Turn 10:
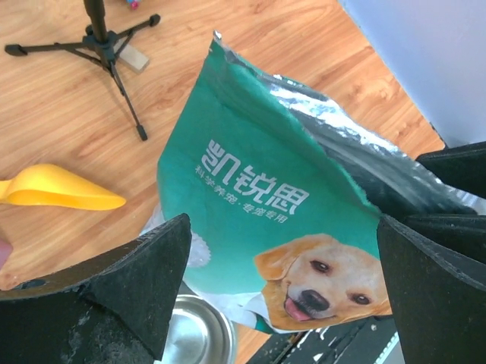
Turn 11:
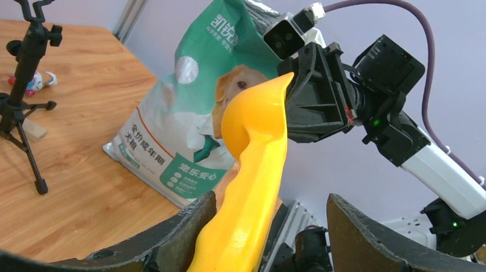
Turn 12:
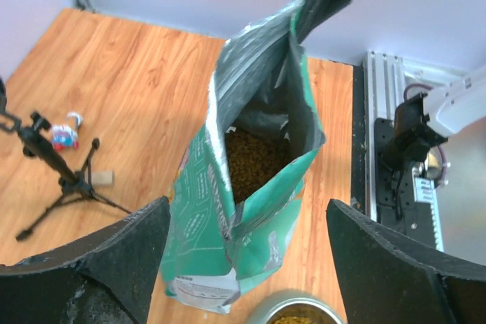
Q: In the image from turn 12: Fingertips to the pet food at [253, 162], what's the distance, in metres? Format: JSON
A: {"value_m": 0.203}
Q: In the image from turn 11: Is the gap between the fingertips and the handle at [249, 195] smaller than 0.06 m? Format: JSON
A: {"value": true}
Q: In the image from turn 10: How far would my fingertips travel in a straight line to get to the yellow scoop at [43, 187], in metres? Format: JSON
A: {"value_m": 0.333}
